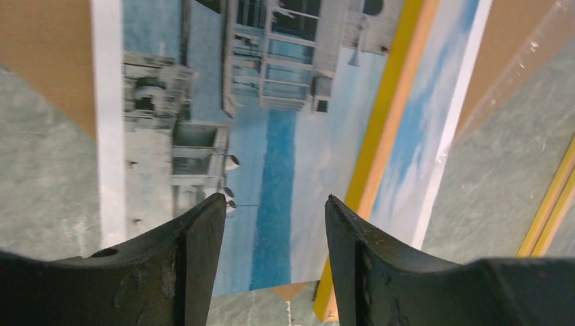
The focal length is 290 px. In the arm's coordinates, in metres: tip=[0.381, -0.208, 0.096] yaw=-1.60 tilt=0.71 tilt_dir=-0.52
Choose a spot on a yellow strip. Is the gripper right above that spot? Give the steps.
Yellow strip: at (406, 18)
Spot straight below the gripper: (239, 161)
Offset right in the image ≈ 0.129 m
Offset up in the image ≈ 0.105 m
Image right, in the arm's axes = (cos(yaw), sin(yaw)) = (cos(-1.60), sin(-1.60)) = (-0.029, -1.000)
Image up, in the arm's axes = (-sin(yaw), cos(yaw)) = (1.000, -0.029)
Move = offset right × image right + offset up × image up = 0.129 × (-0.029, -1.000) + 0.105 × (1.000, -0.029) = (0.101, -0.132) m
Target = tip + move = (0.381, -0.208) + (0.101, -0.132) = (0.482, -0.340) m
Length of the move = √(0.101² + (-0.132)²) = 0.166 m
Lined up (within 0.02 m)? 0.166 ≥ 0.02, so no
